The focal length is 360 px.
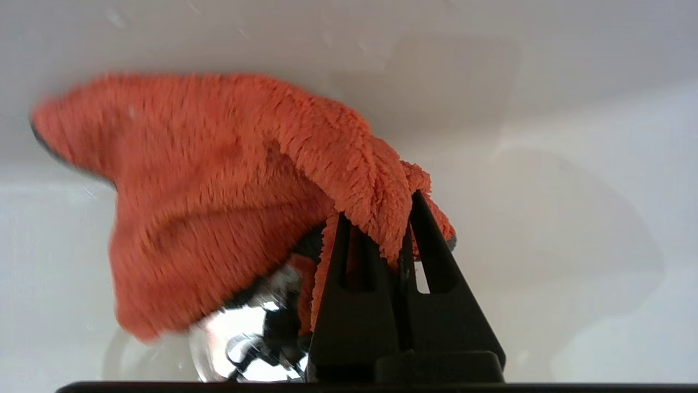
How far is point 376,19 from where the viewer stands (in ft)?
0.452

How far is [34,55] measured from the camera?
12.9 centimetres

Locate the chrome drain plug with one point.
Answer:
(245,339)

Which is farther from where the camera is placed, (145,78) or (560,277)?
(560,277)

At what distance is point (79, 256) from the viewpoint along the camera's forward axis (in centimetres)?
17.3

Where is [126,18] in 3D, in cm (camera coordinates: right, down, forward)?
(-7.7, -6.3, 12.2)

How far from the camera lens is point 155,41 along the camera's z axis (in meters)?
0.131

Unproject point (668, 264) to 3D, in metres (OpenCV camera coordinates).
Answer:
(0.161, 0.031, 0.180)

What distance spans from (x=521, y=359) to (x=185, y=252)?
169 millimetres

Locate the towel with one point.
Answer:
[217, 208]

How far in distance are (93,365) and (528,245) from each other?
8.70 inches

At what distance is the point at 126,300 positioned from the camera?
14.7cm

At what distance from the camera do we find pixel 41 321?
166 mm

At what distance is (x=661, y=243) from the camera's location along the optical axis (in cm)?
18.1

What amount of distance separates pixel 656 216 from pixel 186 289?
0.228 metres

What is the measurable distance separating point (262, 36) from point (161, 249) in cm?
9.5

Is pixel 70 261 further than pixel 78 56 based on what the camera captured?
Yes

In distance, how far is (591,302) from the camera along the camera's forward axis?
0.598ft
